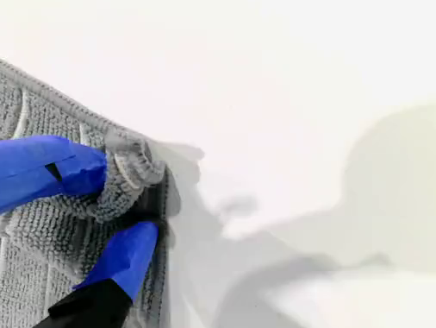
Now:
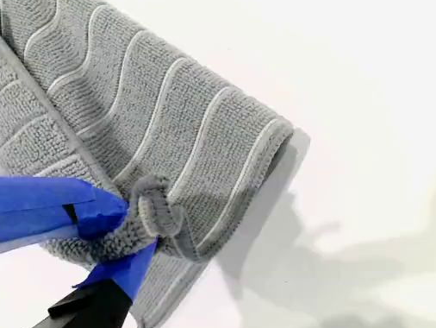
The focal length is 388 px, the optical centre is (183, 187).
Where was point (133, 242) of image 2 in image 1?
moved
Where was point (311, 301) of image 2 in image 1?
out of view
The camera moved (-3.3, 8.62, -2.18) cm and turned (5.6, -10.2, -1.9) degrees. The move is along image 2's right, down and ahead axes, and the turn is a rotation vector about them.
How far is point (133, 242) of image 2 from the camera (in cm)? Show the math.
Match in image 1: it moved, so can't triangulate
Estimated depth ≈ 12.2 cm
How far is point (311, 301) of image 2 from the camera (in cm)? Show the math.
Match in image 1: out of view, so can't triangulate
Estimated depth ≈ 18.5 cm
